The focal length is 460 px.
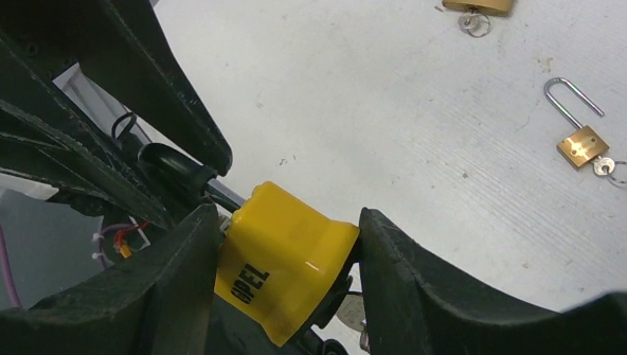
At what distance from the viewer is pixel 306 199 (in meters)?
0.505

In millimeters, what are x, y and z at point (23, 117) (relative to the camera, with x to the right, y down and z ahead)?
(-76, -16, 116)

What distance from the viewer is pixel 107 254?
1.983ft

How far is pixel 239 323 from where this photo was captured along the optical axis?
49.8 centimetres

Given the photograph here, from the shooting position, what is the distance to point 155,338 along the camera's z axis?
7.7cm

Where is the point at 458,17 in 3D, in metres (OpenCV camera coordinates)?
(0.151, -0.167, 0.478)

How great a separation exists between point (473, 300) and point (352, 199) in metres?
0.408

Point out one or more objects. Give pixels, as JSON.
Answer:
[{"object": "key", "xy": [350, 309]}]

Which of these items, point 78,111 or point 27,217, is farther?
point 27,217

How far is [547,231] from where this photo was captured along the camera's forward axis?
15.73 inches

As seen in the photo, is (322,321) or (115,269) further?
(322,321)

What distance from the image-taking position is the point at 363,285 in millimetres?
130

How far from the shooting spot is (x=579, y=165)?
0.392 m

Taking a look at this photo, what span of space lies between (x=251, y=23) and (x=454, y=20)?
0.864 ft

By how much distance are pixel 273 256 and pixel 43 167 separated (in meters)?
0.085

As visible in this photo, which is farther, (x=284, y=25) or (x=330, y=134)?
(x=284, y=25)

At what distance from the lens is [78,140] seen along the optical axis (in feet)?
0.406

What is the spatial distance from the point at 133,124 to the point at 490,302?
2.052 ft
